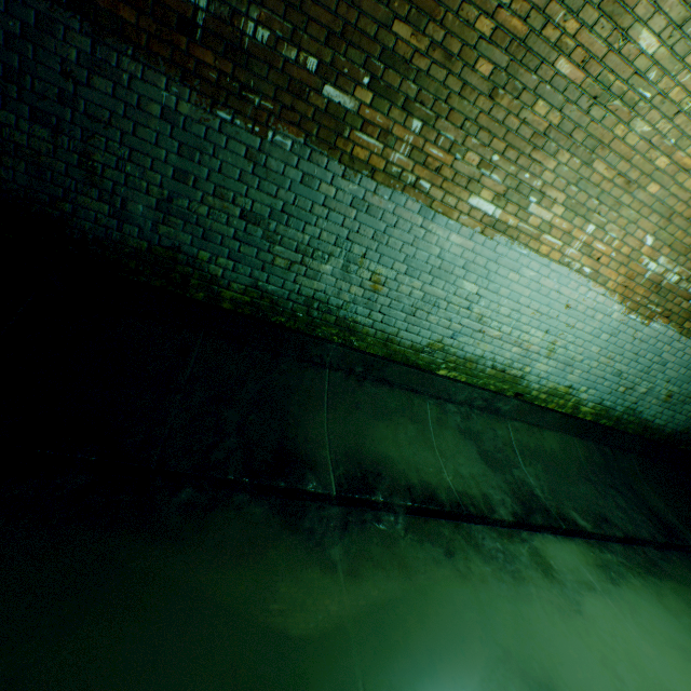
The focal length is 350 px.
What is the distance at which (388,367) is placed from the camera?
12.6 feet

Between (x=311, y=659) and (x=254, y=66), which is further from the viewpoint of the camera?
(x=254, y=66)

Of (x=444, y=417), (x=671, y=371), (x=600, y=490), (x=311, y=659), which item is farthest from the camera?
(x=671, y=371)

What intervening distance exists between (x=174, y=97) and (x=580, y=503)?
553 cm

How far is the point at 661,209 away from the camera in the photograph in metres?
3.58

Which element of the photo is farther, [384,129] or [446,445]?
[446,445]

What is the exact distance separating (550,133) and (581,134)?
29cm

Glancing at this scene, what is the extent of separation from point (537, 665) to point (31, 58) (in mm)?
5115

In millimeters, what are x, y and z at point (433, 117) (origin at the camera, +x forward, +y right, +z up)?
(2854, 727, 1886)

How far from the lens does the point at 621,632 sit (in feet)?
8.84

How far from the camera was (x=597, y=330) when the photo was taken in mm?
4309

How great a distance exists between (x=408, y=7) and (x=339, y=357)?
2843 mm

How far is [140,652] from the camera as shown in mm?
1493

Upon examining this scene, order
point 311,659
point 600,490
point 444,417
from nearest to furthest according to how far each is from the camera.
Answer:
point 311,659 → point 444,417 → point 600,490

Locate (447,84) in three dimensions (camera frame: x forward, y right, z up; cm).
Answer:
(274, 81, 207)

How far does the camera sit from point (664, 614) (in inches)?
121

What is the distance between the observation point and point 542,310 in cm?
401

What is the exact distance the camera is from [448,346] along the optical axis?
3.99 m

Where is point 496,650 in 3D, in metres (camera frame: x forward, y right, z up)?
(2.15, 0.94, -1.90)

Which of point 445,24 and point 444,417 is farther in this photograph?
point 444,417

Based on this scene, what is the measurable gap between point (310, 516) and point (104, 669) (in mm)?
1296

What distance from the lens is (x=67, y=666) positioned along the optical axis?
1.37 meters

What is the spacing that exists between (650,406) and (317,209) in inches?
223
